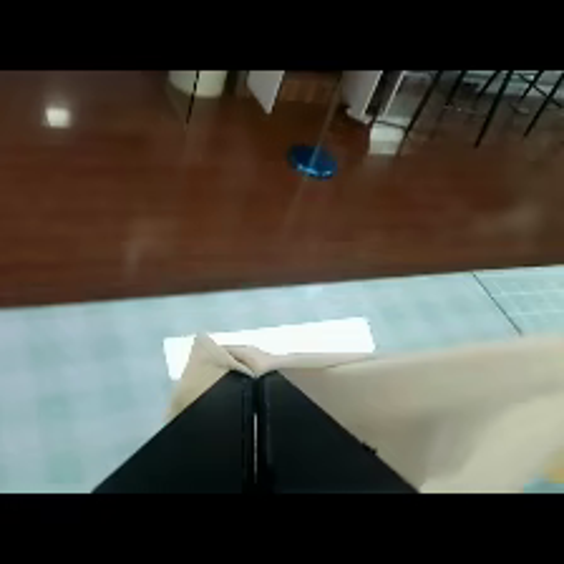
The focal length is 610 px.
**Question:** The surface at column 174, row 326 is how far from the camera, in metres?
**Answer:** 0.843 m

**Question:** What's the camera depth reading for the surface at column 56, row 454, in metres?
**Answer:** 0.668 m

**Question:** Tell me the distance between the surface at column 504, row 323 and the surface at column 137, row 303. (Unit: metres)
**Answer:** 0.639 m

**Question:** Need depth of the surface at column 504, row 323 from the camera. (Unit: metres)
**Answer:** 1.063 m

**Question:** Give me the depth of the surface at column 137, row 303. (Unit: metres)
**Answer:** 0.853 m

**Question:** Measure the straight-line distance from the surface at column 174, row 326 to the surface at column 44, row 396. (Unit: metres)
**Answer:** 0.203 m

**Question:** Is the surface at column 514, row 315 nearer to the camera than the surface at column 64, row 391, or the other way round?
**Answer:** The surface at column 64, row 391

